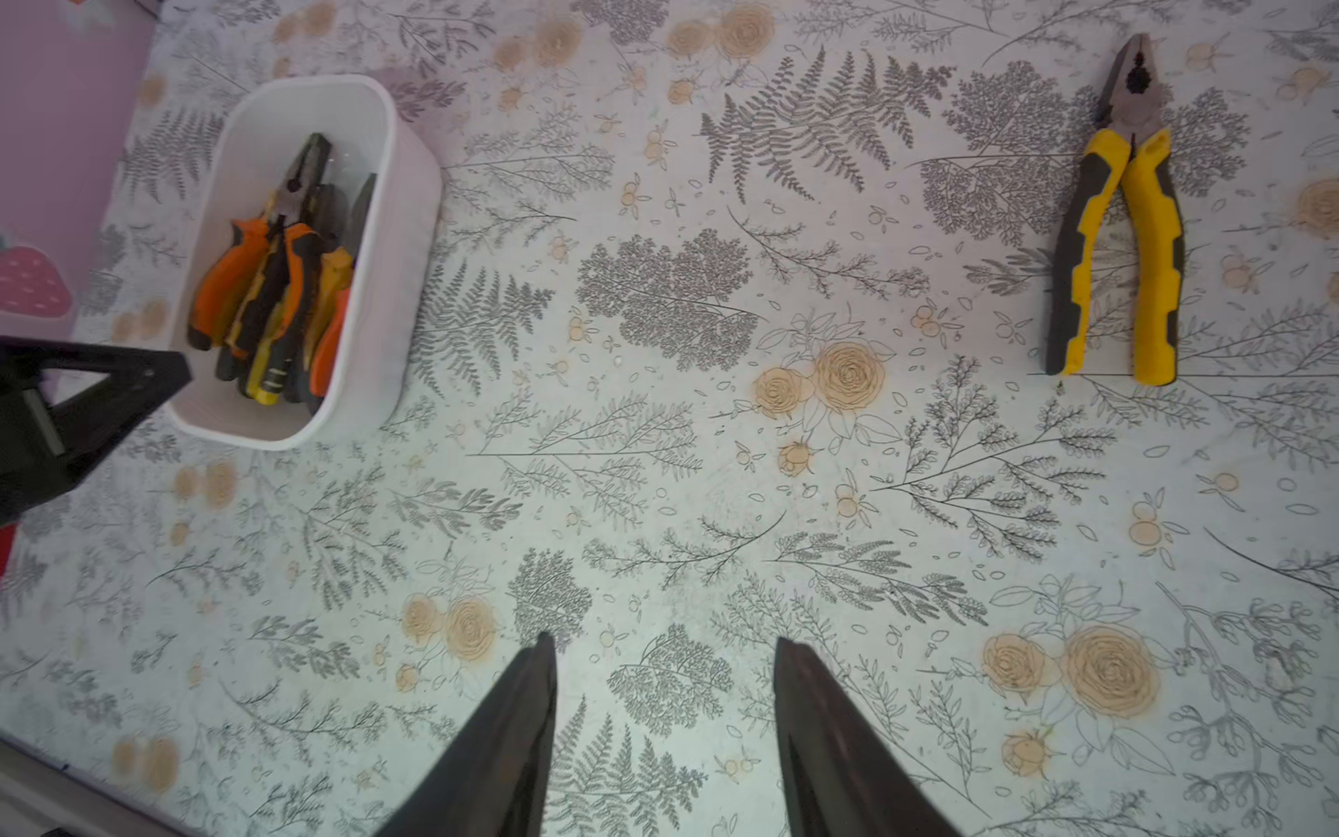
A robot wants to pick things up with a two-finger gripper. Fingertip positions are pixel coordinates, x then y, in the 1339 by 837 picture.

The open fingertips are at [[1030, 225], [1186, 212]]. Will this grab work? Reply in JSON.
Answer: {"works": true}

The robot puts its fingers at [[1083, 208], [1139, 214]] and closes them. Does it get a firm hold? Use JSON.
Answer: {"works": false, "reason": "too_narrow"}

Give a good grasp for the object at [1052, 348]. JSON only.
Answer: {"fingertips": [[1036, 209], [1190, 213]]}

